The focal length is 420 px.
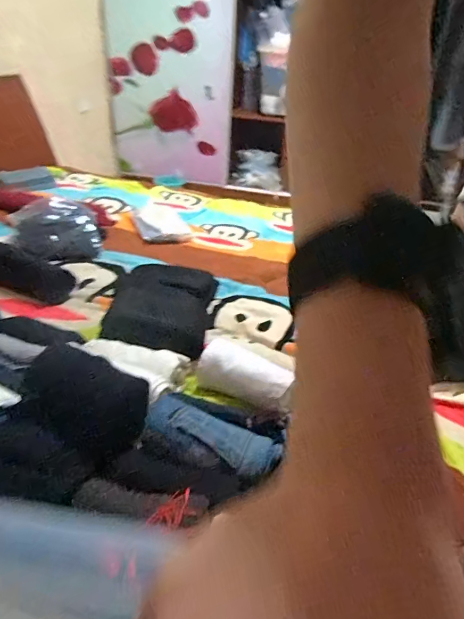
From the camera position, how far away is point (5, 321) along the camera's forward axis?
3.358ft

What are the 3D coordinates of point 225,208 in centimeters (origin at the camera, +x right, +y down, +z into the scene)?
(-3.0, -45.8, 188.5)

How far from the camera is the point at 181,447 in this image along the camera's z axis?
69.8cm

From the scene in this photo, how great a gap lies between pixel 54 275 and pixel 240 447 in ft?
2.910

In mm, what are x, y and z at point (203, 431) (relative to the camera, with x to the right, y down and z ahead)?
(-49, 210, 716)

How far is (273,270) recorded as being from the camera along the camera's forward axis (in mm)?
1454

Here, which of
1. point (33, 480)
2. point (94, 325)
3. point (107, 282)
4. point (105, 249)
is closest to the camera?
point (33, 480)

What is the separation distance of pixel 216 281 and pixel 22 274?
0.591m

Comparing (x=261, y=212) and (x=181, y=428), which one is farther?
(x=261, y=212)

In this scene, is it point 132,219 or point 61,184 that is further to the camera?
point 61,184

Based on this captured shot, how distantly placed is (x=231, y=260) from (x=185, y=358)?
634mm

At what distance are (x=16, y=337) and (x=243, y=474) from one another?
0.623m

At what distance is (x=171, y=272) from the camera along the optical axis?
1280 millimetres

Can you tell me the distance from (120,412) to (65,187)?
149.8 cm

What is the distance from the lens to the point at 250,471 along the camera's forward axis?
2.218 feet

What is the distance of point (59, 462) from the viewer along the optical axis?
2.185 feet

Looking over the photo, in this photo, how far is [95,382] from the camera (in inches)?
29.20

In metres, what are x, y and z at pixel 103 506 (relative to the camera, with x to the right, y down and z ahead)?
(-0.178, 0.272, 0.578)

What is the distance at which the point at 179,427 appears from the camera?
71.6cm

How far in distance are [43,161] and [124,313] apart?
1.886 metres

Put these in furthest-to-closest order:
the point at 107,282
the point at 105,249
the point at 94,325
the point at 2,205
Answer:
the point at 2,205 → the point at 105,249 → the point at 107,282 → the point at 94,325

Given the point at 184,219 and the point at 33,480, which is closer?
the point at 33,480

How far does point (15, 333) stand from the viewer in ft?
3.265
